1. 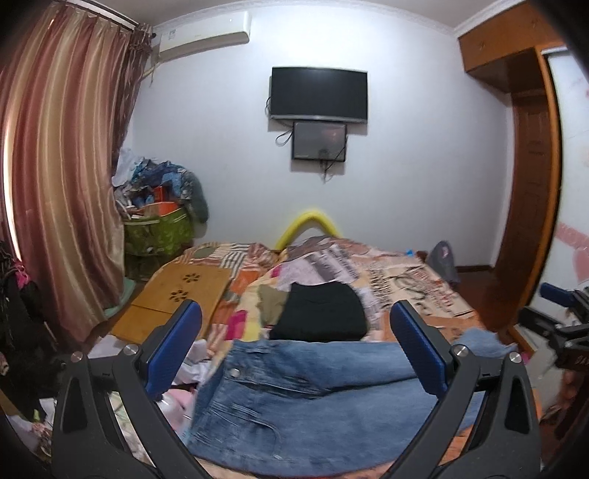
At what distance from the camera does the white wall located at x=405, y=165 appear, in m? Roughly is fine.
1.6m

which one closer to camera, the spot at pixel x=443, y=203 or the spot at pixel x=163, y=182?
the spot at pixel x=163, y=182

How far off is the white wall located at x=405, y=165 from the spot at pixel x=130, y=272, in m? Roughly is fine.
2.4m

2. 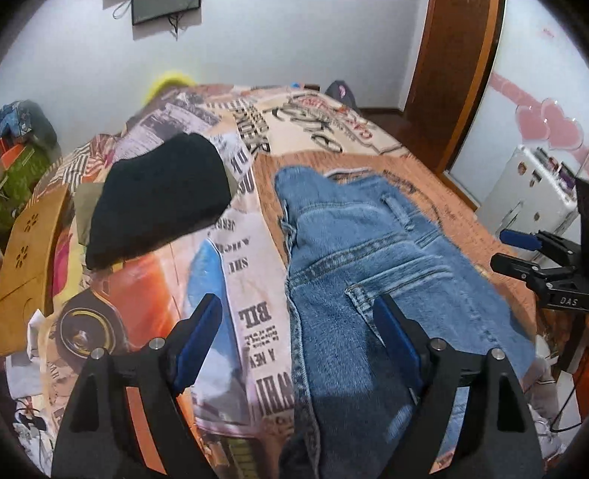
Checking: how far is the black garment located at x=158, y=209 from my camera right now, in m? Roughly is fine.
0.3m

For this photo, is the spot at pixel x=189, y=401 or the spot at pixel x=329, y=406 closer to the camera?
the spot at pixel x=329, y=406

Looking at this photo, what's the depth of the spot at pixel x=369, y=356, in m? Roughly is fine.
0.1m

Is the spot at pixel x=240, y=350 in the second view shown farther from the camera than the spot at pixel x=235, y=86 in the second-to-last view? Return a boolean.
false

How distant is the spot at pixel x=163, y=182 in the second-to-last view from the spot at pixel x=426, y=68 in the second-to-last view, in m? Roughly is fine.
2.4m

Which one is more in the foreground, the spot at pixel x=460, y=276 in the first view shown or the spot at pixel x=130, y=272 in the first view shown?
the spot at pixel x=130, y=272 in the first view shown

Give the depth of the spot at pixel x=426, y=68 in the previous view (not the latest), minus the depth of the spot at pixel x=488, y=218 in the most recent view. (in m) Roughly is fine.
0.5m

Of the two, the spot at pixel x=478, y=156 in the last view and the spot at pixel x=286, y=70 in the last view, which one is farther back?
the spot at pixel x=286, y=70 in the last view

